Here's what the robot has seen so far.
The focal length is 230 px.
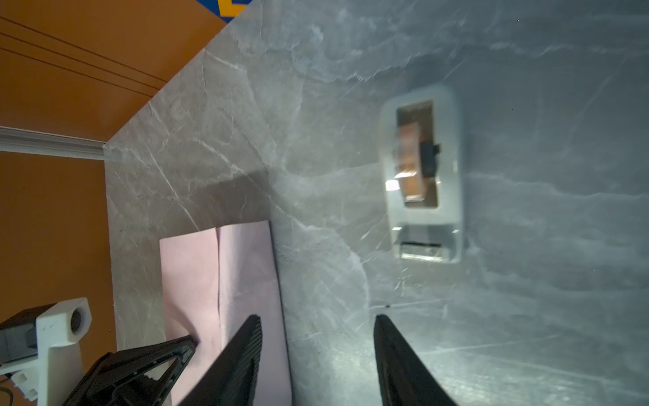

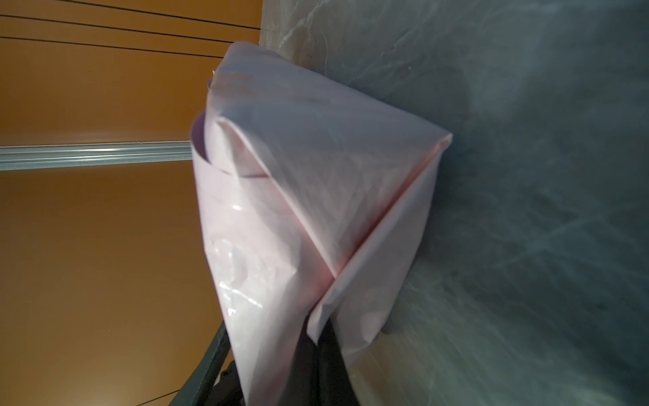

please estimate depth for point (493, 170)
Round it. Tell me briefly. Roughly 3 in.
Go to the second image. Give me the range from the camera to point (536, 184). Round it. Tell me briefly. Around 3 in.
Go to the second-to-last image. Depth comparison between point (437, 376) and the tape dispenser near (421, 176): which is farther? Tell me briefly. Point (437, 376) lies farther out.
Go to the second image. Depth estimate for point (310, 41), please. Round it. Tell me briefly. 8 in, roughly.
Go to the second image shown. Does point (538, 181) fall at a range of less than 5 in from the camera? yes
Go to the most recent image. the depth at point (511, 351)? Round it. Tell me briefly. It's about 3 in away.
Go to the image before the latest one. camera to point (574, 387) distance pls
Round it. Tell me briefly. That's 6 in.
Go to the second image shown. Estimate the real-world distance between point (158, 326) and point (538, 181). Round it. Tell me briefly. They're about 31 in apart.
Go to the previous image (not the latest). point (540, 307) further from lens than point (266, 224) no
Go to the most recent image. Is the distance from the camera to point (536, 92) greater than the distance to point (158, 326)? no
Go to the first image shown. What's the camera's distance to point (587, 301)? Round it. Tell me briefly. It's roughly 6 in from the lens.
